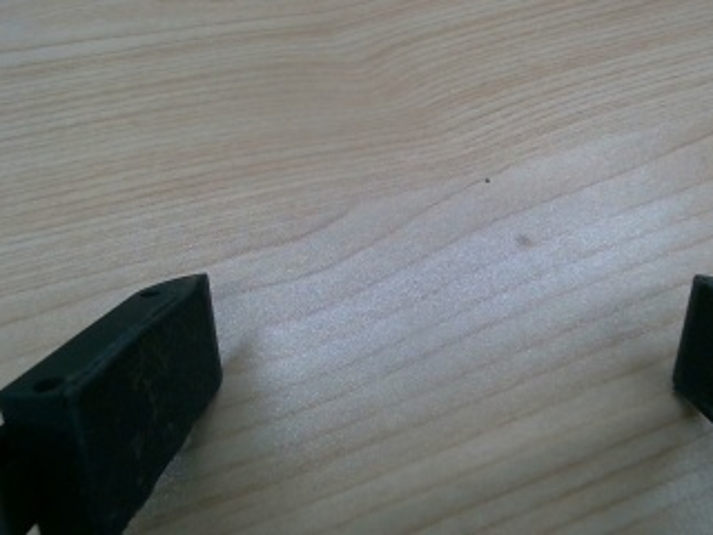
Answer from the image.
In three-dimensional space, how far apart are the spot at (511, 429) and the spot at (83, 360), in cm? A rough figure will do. Close to 7 cm.
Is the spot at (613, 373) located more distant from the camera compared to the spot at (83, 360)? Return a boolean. true
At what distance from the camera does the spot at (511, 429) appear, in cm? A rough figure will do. 9 cm, roughly.
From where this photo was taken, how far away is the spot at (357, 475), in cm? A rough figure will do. I'd say 9 cm.
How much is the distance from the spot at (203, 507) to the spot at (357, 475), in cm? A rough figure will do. I'd say 3 cm.
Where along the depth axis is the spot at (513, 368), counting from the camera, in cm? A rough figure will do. It's roughly 10 cm from the lens.
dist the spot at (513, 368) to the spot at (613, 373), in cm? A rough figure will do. Somewhere around 2 cm.
